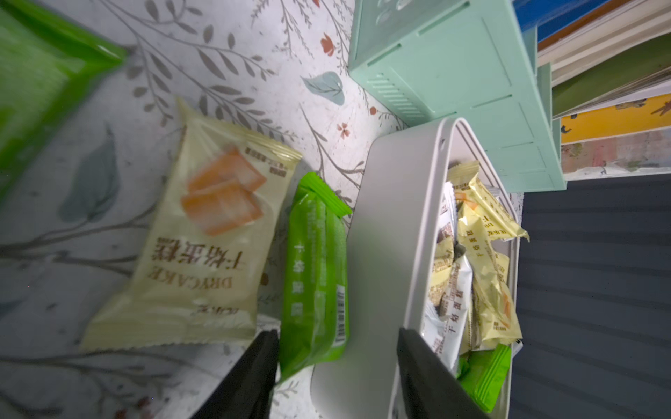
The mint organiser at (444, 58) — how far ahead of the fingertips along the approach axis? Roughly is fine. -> 4 in forward.
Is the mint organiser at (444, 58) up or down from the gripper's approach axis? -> Up.
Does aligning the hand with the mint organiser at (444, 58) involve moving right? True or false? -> True.
